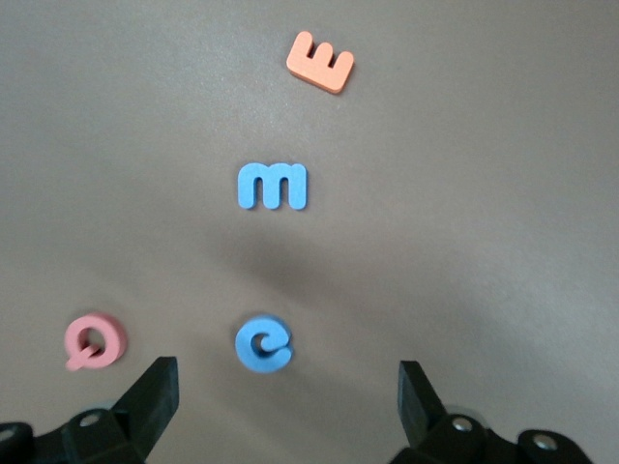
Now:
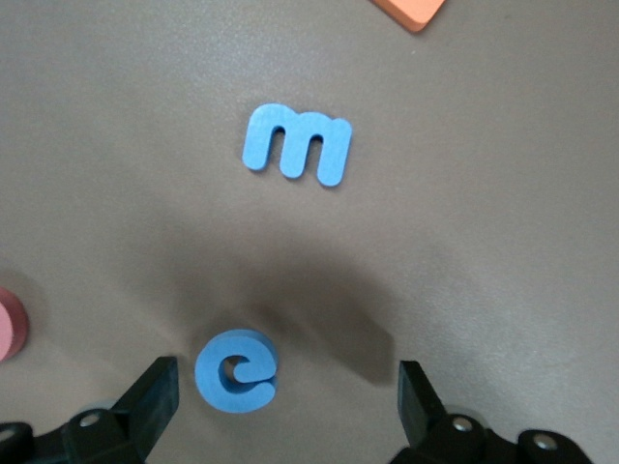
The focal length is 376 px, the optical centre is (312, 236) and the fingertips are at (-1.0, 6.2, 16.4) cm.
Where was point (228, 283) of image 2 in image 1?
[247, 285]
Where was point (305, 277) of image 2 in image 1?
[297, 273]
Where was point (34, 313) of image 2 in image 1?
[128, 326]
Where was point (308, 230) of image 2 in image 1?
[292, 241]
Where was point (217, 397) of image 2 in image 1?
[253, 363]
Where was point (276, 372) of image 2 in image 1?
[290, 340]
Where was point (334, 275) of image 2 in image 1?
[317, 268]
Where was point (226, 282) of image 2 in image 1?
[246, 285]
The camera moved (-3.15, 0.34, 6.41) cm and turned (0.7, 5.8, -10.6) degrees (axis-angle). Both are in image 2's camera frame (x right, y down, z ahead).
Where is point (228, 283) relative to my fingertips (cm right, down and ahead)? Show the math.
Match in image 1: (247, 285)
Lens distortion: small
Without the rotation = (247, 285) rotated by (-0.7, -5.8, 10.6) degrees = (198, 274)
Shift in x = 198 − 228 = -30 px
Pixels from centre = 198 − 312 = -114 px
Depth = (focal length × move right − pixels from centre × move ahead) ÷ shift = (376 × (-3.15) − (-114) × 6.41) ÷ (-30) = (-1184.4 − (-730.74)) ÷ (-30) = -453.66 ÷ (-30) = 15.1 cm
Right of the camera = (x − centre x) × depth ÷ focal length = (228 − 312) × 15.1 ÷ 376 = -3.4 cm
Down from the camera = (y − centre y) × depth ÷ focal length = (283 − 236) × 15.1 ÷ 376 = 1.9 cm
Offset = (right, down, depth) − fingertips = (-3.4, 1.9, 15.1) − (-1.0, 6.2, 16.4) = (-2.4, -4.3, -1.3) cm
Between the fingers? no
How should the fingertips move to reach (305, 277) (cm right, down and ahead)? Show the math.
Match in image 1: (297, 273)
Lens distortion: small
Without the rotation = (297, 273) rotated by (-0.7, -5.8, 10.6) degrees = (252, 271)
Shift in x = 252 − 305 = -53 px
Pixels from centre = 252 − 312 = -60 px
Depth = (focal length × move right − pixels from centre × move ahead) ÷ shift = (376 × (-3.15) − (-60) × 6.41) ÷ (-53) = (-1184.4 − (-384.6)) ÷ (-53) = -799.8 ÷ (-53) = 15.1 cm
Right of the camera = (x − centre x) × depth ÷ focal length = (305 − 312) × 15.1 ÷ 376 = -0.3 cm
Down from the camera = (y − centre y) × depth ÷ focal length = (277 − 236) × 15.1 ÷ 376 = 1.6 cm
Offset = (right, down, depth) − fingertips = (-0.3, 1.6, 15.1) − (-1.0, 6.2, 16.4) = (0.7, -4.6, -1.3) cm
Between the fingers? no
